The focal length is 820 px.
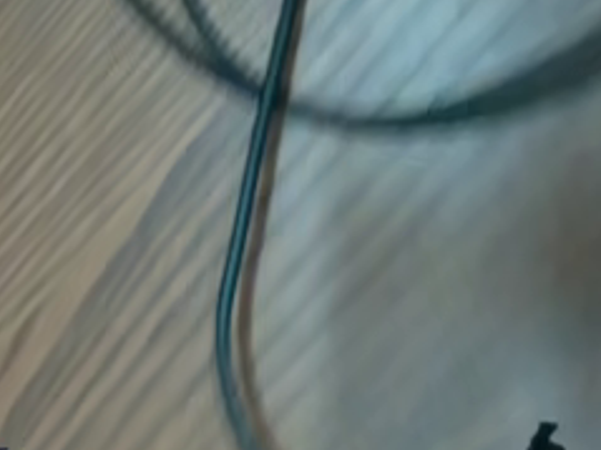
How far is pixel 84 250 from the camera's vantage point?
10.52 inches

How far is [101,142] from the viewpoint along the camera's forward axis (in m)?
0.261

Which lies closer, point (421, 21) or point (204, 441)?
point (421, 21)

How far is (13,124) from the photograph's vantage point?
0.268 metres

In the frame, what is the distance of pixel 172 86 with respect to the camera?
0.828ft

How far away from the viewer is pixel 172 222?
0.845 feet

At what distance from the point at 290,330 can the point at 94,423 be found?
78mm

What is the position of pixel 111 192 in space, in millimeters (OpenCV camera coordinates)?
(-61, -11, 262)

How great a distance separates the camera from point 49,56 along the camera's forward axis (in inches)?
10.32

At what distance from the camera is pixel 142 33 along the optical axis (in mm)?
253

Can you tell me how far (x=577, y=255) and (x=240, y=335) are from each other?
0.102 metres

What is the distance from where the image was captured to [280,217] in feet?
0.815

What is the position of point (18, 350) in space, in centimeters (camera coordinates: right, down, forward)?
(-9.8, 4.3, 27.8)

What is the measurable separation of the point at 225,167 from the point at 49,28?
75 millimetres

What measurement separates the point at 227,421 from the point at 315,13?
0.129m

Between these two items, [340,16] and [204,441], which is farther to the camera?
[204,441]

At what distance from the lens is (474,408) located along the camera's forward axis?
24.0 centimetres

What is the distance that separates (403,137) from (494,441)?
0.092 m

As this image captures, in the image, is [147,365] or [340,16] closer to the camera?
[340,16]

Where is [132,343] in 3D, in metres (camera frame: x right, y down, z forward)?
(-0.056, 0.039, 0.267)

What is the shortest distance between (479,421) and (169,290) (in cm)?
10.2
